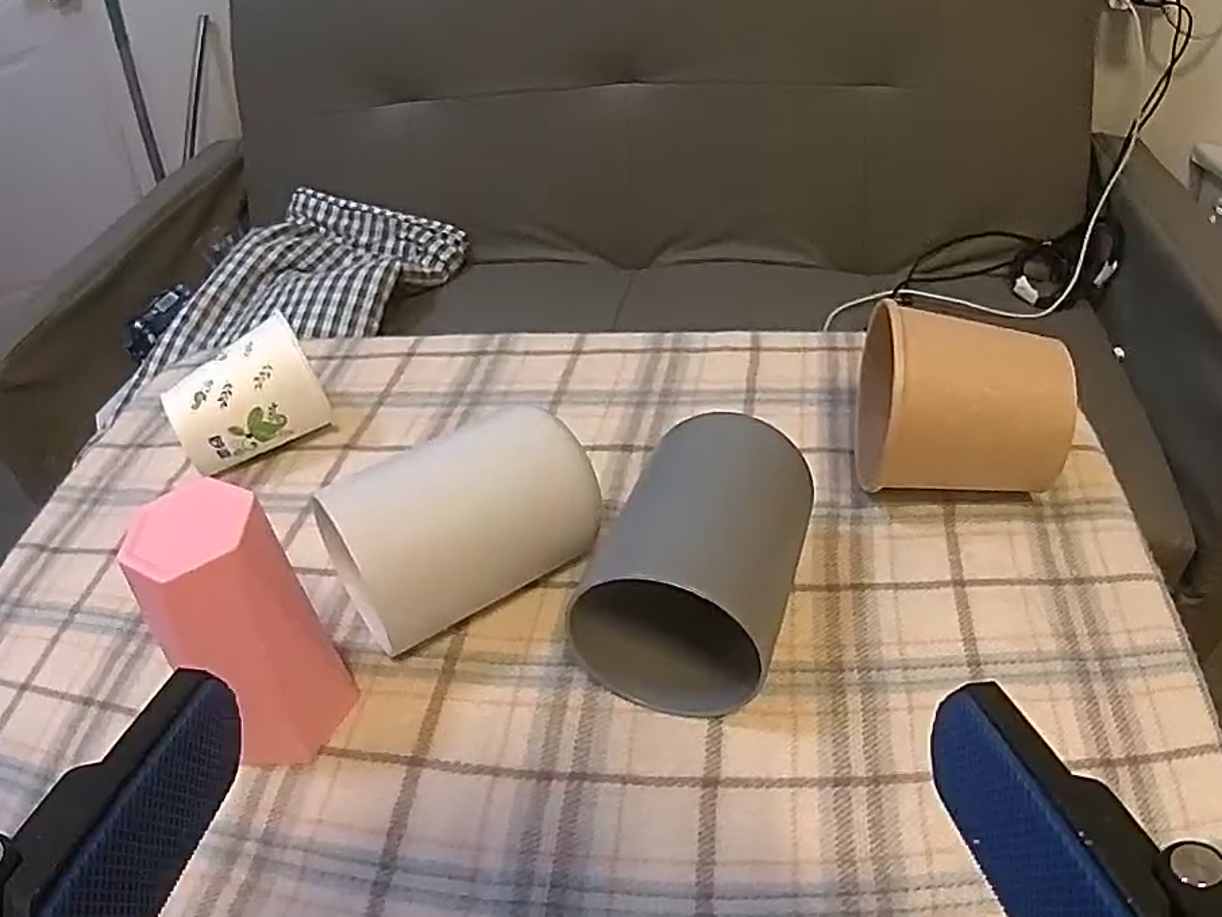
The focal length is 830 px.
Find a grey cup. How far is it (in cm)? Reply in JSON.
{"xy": [675, 615], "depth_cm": 32.2}
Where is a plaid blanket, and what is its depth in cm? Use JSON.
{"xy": [323, 266], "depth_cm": 102.5}
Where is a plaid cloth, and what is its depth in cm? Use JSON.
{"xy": [519, 877], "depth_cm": 24.4}
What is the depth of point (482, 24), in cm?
95.8
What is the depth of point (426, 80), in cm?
100.6
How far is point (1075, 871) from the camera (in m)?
0.064
